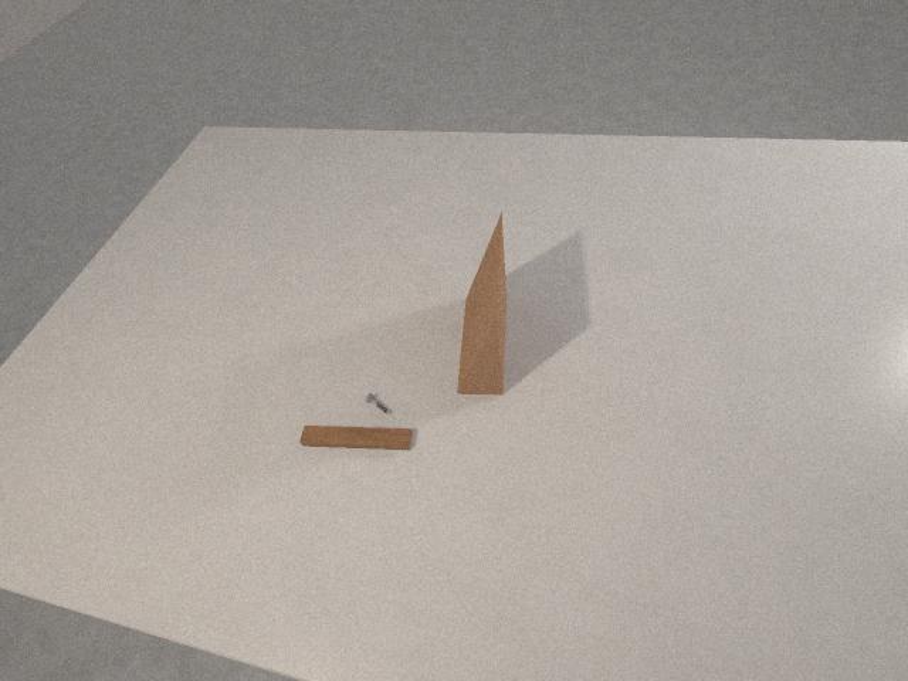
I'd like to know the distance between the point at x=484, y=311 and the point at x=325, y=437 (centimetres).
23 cm
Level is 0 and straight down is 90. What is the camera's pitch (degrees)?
55 deg
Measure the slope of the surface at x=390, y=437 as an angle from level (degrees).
1 deg
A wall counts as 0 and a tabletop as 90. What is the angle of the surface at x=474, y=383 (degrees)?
0 deg
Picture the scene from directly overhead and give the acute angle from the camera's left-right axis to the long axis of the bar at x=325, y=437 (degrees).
5 deg
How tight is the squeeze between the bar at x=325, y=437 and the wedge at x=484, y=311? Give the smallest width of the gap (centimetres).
7 cm
